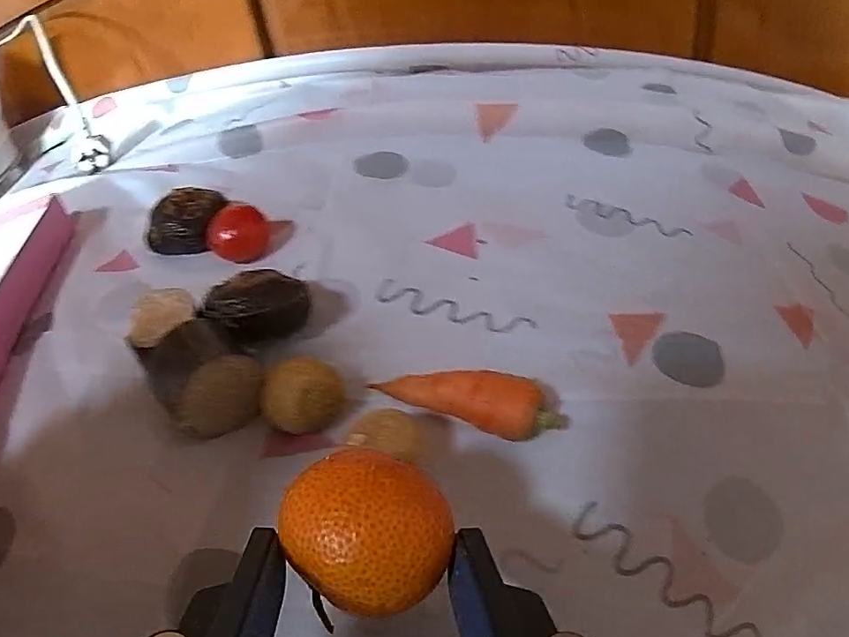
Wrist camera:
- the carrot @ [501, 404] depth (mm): 159
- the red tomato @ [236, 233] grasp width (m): 0.03
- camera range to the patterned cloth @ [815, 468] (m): 0.14
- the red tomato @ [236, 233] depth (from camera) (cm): 24
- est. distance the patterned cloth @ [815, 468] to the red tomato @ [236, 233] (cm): 26
